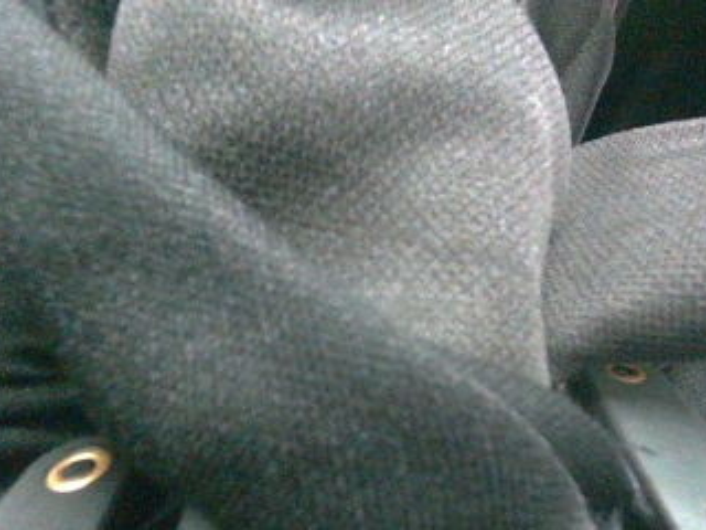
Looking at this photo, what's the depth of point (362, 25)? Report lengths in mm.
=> around 72 mm
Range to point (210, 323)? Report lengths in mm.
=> around 61 mm
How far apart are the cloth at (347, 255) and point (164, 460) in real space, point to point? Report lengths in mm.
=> around 36 mm
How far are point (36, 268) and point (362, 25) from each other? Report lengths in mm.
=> around 57 mm
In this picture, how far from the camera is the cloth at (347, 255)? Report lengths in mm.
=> around 70 mm
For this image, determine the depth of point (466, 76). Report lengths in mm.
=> around 72 mm
